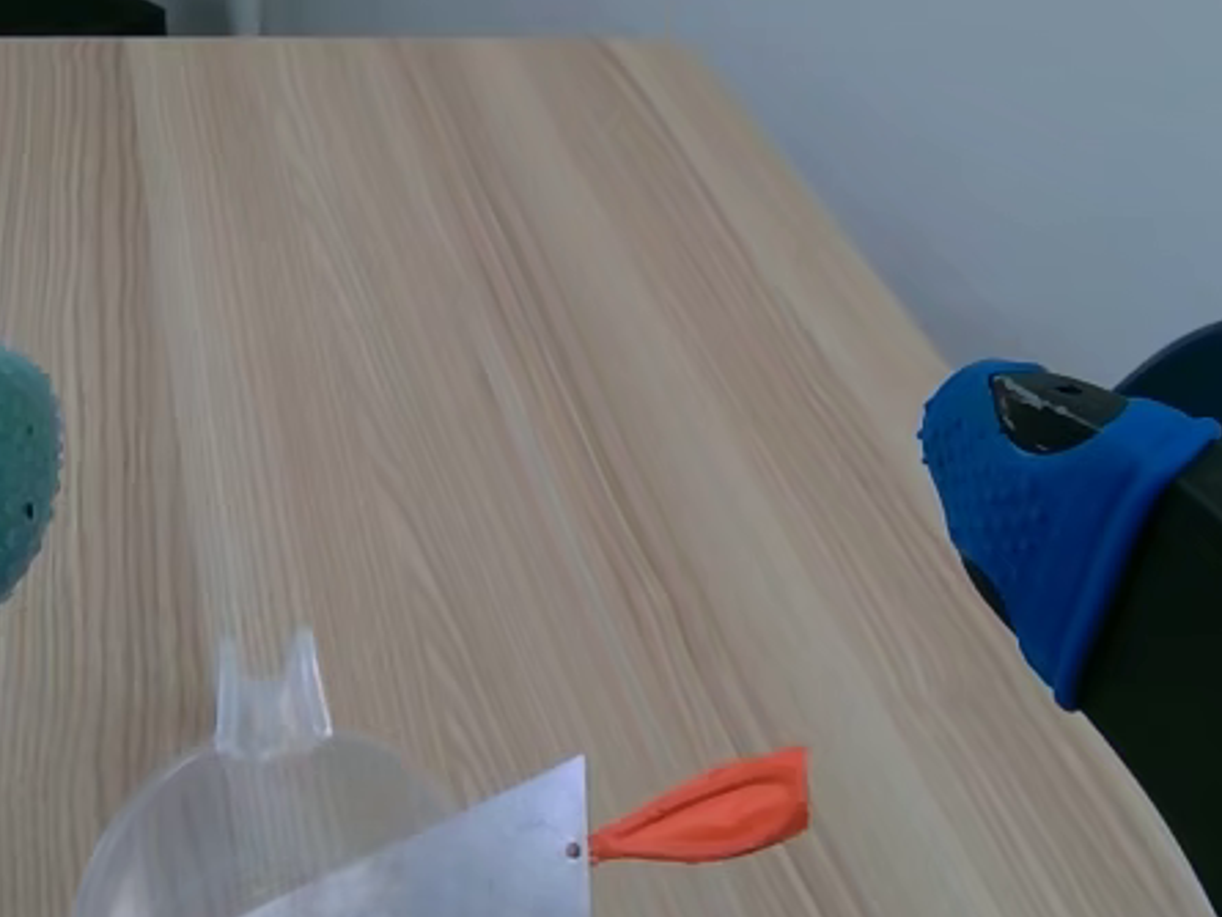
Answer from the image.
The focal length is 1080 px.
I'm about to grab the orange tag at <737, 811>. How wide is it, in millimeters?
16 mm
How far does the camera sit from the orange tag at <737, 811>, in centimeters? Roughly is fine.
21 cm
